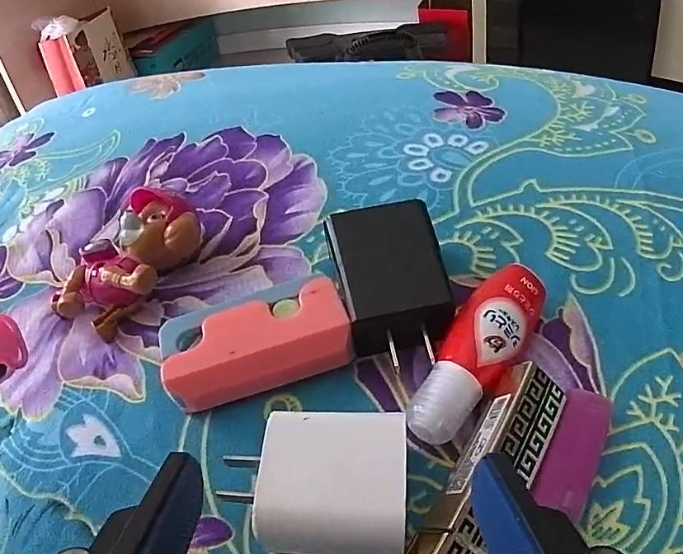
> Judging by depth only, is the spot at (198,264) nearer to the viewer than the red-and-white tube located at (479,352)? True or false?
False.
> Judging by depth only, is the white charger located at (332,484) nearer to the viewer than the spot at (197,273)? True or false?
True.
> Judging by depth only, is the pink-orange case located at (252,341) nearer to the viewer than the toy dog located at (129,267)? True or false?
True.
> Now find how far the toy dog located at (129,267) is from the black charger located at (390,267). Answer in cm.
roughly 11.3 centimeters
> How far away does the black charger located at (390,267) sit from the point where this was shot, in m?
0.182 meters from the camera.
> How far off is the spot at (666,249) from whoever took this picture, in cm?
20.2 centimeters, roughly.
